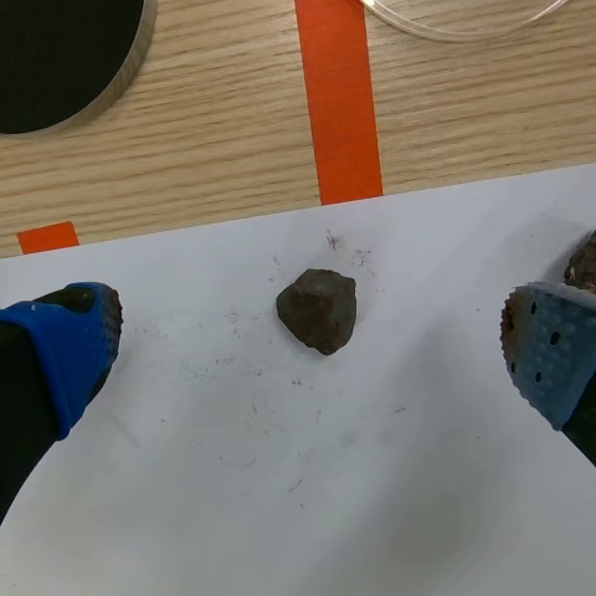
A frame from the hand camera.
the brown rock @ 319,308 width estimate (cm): 2.6
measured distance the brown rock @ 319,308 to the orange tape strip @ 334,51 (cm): 7.9
